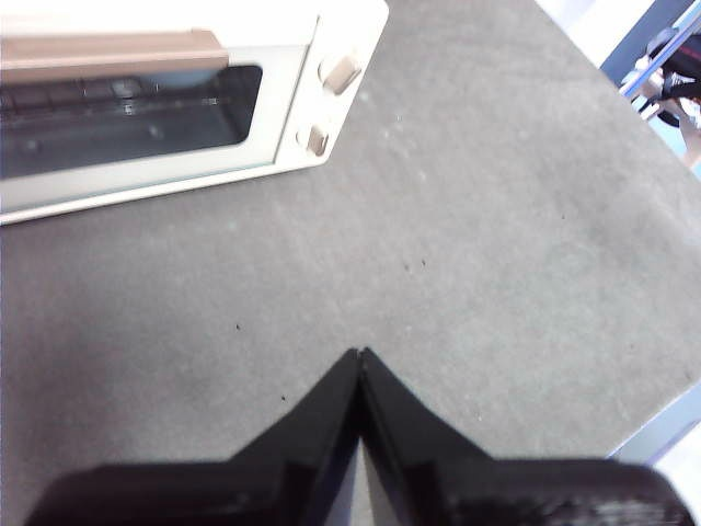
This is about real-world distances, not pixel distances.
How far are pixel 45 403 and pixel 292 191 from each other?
29.4cm

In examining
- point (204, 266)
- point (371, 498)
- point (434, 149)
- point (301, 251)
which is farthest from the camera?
point (434, 149)

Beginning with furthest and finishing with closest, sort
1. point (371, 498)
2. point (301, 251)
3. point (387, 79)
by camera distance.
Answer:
point (387, 79) > point (301, 251) > point (371, 498)

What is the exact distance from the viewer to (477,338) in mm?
512

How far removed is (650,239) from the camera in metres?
0.707

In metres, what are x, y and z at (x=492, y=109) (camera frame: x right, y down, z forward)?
(0.200, -0.232, 0.749)

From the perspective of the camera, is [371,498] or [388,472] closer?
[388,472]

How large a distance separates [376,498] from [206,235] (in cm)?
38.4

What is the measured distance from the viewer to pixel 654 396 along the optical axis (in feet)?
1.806

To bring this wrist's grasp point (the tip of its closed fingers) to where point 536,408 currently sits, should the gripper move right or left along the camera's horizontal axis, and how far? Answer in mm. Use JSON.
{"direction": "right", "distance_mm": 173}

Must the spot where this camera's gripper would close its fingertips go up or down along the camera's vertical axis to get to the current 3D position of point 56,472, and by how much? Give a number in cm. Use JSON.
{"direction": "down", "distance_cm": 10.9}

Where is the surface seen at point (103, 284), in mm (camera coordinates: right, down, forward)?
(-208, 17, 408)

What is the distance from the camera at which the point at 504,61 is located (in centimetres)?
83.6

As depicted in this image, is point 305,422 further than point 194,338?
No

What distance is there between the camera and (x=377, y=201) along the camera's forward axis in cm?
56.8

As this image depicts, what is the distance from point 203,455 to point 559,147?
0.652 meters

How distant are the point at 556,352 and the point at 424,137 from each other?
1.036ft

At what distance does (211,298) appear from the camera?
1.425ft

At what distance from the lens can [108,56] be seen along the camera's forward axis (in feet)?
0.911

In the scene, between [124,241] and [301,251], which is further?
[301,251]

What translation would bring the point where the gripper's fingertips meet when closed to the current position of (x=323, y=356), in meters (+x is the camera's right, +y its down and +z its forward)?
(-0.032, 0.053, 0.320)

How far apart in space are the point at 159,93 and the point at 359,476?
327mm

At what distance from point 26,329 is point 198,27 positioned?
25.1 centimetres

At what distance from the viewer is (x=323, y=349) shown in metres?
0.447

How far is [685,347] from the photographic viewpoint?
2.000 ft

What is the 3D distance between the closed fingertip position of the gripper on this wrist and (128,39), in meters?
0.268

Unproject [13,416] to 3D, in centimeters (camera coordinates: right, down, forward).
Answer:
(-23.5, 10.4, 33.8)
